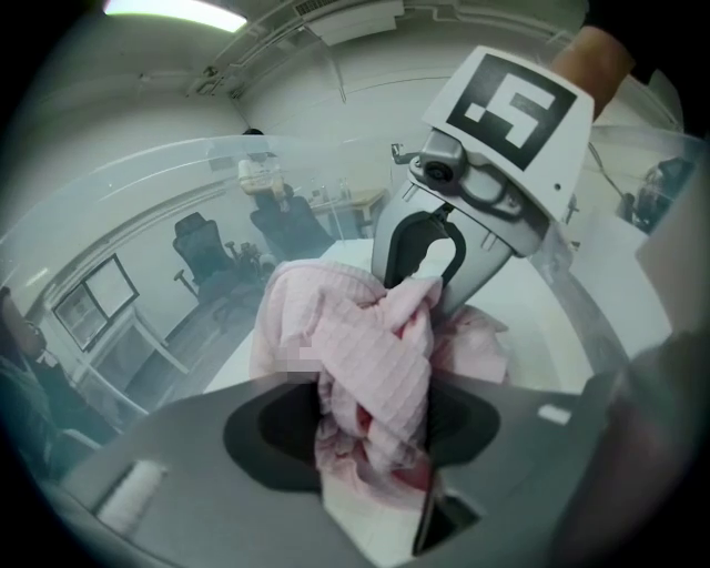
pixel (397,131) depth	5ft
